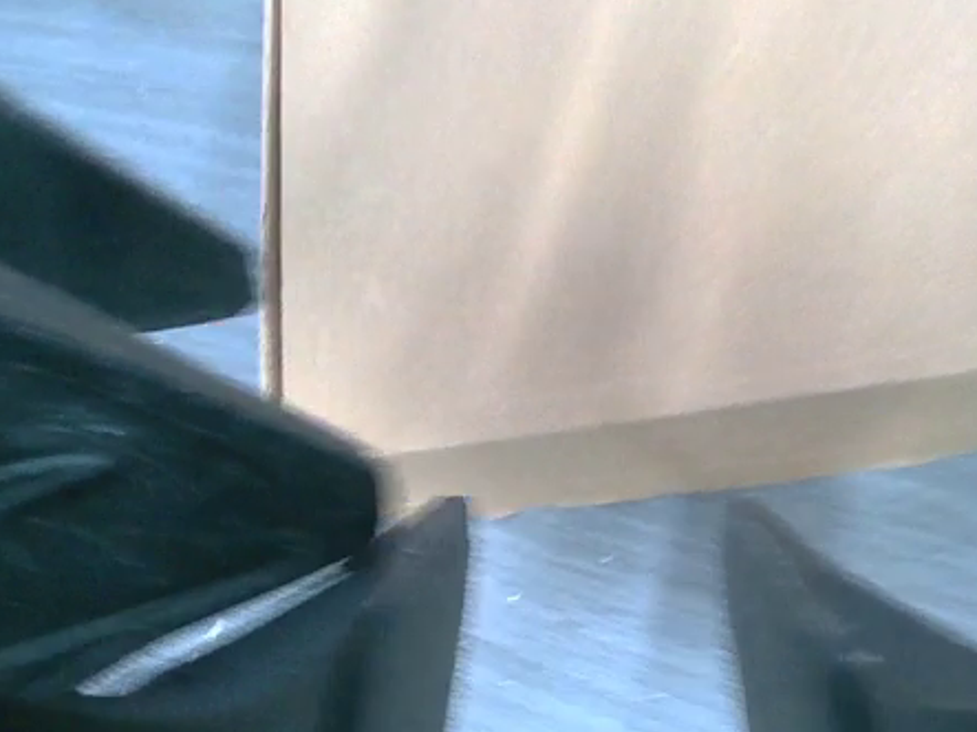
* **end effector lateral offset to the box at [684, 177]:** Right: 0.022 m.
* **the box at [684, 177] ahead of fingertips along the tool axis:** 0.090 m.
